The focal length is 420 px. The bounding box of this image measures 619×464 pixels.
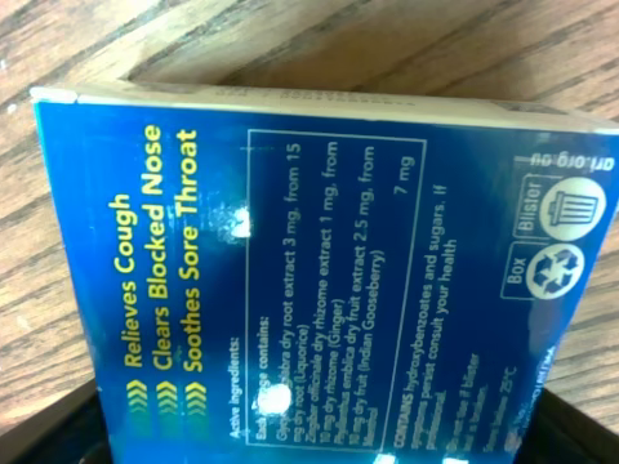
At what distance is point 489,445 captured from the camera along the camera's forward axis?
69 millimetres

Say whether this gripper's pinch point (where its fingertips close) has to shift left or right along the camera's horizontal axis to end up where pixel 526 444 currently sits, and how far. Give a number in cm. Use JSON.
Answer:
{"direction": "right", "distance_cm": 3.8}

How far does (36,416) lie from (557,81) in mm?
108

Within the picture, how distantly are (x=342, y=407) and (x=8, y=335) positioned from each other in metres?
0.093

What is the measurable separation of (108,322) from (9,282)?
5.8 centimetres

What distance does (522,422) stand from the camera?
2.66 inches

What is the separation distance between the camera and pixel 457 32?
7.6 centimetres

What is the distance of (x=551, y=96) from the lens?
0.260ft

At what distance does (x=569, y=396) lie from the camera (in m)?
0.108

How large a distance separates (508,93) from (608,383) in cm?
8.0

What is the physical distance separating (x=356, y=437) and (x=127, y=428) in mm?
38

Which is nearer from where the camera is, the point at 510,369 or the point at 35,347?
the point at 510,369

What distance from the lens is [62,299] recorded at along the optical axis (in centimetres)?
10.3

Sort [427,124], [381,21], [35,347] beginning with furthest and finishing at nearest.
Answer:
[35,347], [381,21], [427,124]

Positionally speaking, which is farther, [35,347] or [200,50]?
[35,347]

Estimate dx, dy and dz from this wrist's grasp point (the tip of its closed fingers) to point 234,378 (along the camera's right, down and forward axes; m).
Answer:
(-0.011, -0.012, -0.030)

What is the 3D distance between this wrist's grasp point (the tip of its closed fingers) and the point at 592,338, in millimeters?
70

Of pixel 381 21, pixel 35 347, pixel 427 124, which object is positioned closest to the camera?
pixel 427 124

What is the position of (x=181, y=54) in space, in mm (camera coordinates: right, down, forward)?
(-25, -34, 79)

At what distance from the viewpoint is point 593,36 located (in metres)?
0.075

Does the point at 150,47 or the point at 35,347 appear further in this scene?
the point at 35,347

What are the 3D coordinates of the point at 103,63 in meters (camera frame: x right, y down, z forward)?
(-0.040, -0.033, 0.080)

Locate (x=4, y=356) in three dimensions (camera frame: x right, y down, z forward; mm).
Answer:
(-82, 33, 111)

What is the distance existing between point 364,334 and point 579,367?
75 millimetres

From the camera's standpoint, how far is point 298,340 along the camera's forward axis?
6.3 centimetres

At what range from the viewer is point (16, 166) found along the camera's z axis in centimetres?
8.9
